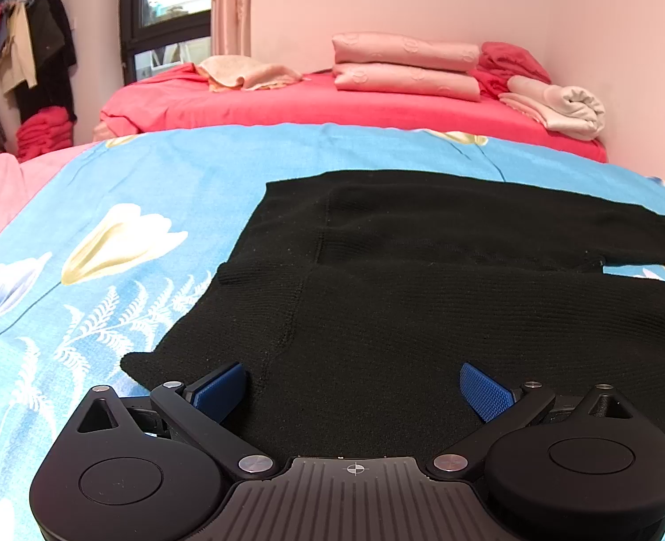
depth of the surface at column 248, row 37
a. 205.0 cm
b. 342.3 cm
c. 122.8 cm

c

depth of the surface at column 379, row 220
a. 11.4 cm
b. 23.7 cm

b

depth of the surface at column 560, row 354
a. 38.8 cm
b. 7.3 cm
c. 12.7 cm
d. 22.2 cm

c

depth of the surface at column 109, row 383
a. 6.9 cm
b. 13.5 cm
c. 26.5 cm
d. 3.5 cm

b

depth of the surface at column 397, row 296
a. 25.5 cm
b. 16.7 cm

b

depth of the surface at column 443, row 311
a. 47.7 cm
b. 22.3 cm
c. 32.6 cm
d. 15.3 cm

d

